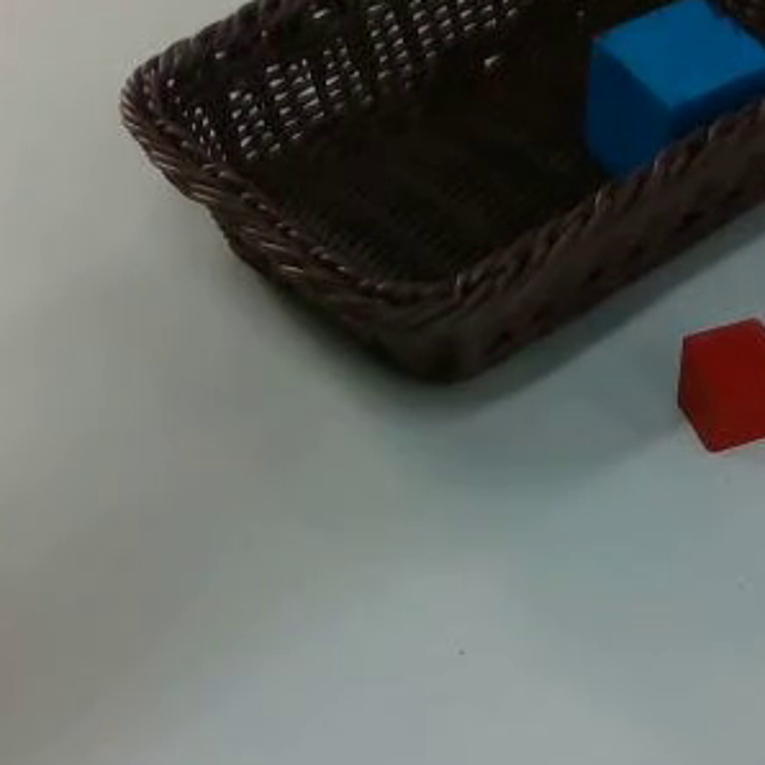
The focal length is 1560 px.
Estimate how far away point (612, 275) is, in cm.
56.8
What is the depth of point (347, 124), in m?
0.65
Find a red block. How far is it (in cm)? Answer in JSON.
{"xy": [735, 386], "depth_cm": 51.7}
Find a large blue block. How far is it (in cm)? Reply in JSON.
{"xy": [686, 75], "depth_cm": 56.9}
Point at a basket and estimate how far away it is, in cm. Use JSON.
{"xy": [268, 229], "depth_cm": 53.0}
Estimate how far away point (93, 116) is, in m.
0.70
